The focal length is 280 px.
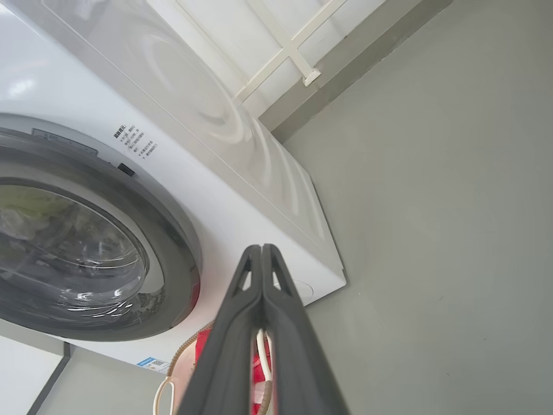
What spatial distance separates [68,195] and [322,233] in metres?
0.434

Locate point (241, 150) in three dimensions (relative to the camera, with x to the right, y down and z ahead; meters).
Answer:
(-0.060, -0.097, 0.473)

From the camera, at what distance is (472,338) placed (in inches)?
15.16

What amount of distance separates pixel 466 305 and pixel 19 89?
615 mm

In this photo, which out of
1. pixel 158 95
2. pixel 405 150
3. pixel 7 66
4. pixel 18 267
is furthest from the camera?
pixel 405 150

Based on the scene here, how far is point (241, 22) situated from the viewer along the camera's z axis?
93.1cm

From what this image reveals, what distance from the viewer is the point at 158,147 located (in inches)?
12.86

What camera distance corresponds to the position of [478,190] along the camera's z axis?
1.631ft

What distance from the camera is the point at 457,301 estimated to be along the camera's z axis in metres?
0.423

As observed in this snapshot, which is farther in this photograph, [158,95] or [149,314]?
[149,314]

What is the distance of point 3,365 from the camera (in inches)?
45.10

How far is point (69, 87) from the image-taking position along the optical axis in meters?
0.274

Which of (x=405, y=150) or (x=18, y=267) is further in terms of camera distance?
(x=405, y=150)

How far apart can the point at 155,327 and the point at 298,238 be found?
0.313 meters

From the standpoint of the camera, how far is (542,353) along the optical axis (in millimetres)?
331

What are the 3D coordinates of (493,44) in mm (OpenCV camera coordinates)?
(500, -376, 668)

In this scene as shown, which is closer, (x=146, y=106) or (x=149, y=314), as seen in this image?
(x=146, y=106)

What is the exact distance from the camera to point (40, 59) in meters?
0.253

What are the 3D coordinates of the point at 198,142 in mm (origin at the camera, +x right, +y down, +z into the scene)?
(-105, -87, 371)

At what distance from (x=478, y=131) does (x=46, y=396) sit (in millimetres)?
1978

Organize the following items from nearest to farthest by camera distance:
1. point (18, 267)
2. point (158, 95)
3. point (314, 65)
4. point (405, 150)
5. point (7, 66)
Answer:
1. point (7, 66)
2. point (158, 95)
3. point (18, 267)
4. point (405, 150)
5. point (314, 65)

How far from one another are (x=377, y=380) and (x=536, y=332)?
0.210 metres

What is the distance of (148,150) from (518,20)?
2.820 ft
